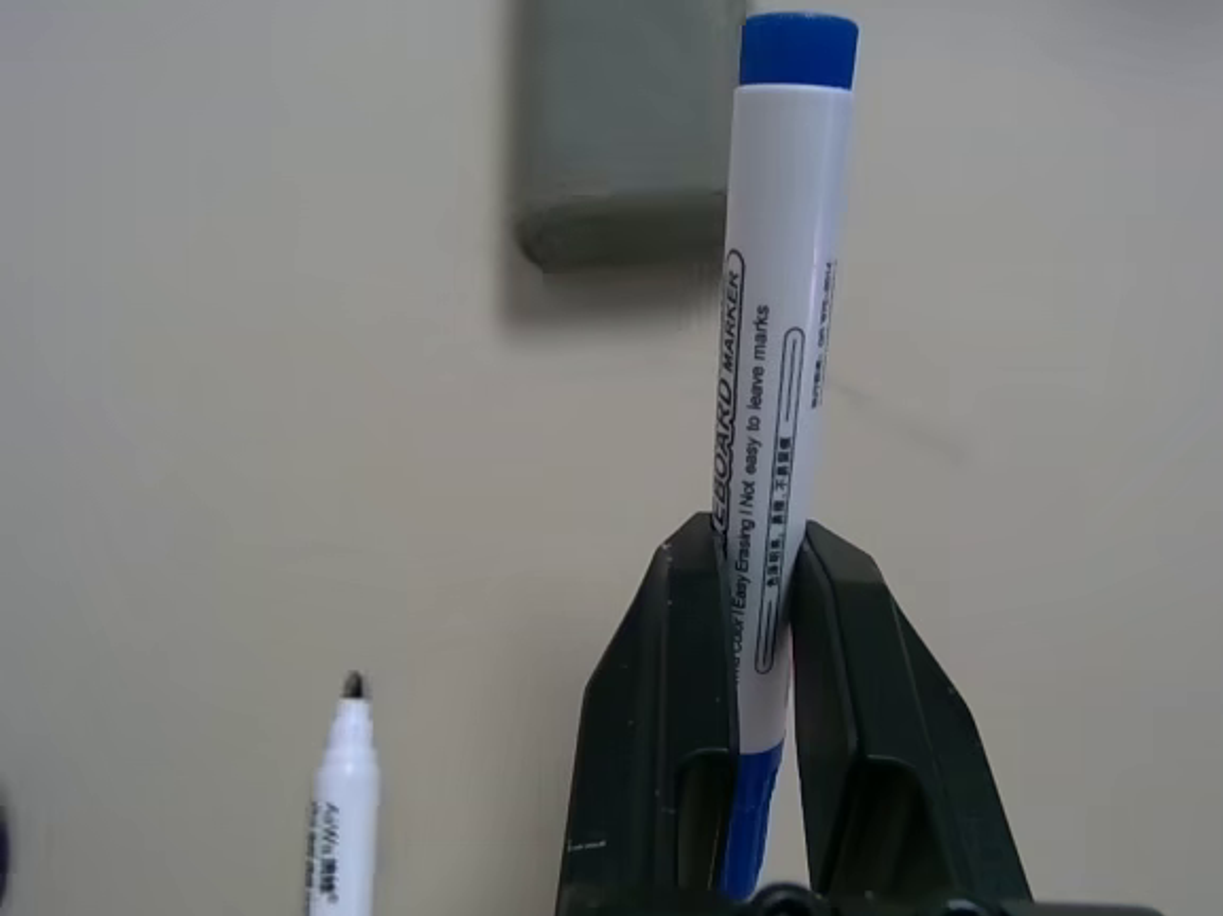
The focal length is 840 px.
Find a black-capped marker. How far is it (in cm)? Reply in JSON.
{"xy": [335, 842], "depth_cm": 17.5}
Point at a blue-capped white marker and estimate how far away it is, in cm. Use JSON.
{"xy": [772, 353], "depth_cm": 10.3}
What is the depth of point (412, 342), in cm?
22.0
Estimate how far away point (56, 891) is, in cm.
19.1
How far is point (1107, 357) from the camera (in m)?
0.21
